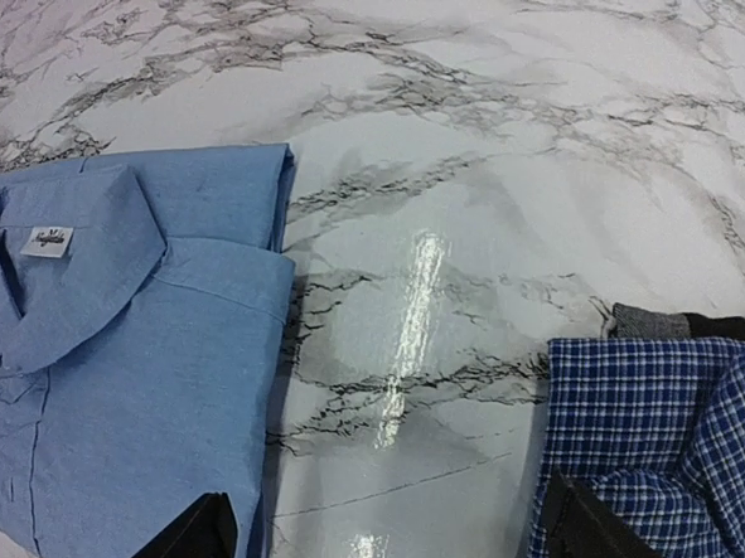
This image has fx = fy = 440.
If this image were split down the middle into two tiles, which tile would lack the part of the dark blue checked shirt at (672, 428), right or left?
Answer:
Left
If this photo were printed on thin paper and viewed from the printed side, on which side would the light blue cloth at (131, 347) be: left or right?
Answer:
Left
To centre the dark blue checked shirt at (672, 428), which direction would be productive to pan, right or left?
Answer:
Right
